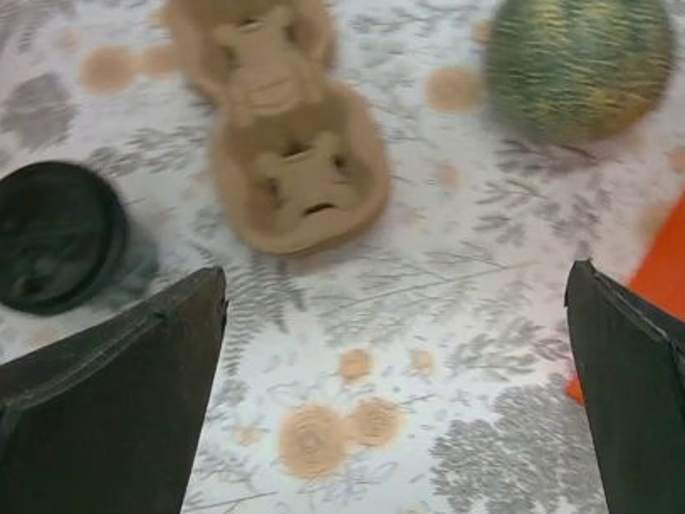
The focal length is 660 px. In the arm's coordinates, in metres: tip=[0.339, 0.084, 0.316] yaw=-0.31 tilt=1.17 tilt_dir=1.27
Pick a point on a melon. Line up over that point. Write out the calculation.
Melon: at (581, 56)
Spot straight below the gripper: (414, 362)
Error right in the image ≈ 0.097 m
Error up in the image ≈ 0.161 m
Image right, in the arm's axes = (cos(yaw), sin(yaw)) = (cos(-0.31), sin(-0.31)) = (0.952, -0.305)
Image up, in the arm's axes = (-sin(yaw), cos(yaw)) = (0.305, 0.952)
Move = error right × image right + error up × image up = 0.097 × (0.952, -0.305) + 0.161 × (0.305, 0.952) = (0.141, 0.124) m
Goal = tip + move = (0.339, 0.084) + (0.141, 0.124) = (0.480, 0.208) m
Length of the move = √(0.141² + 0.124²) = 0.188 m
Lined up already (within 0.02 m)? 0.188 ≥ 0.02, so no
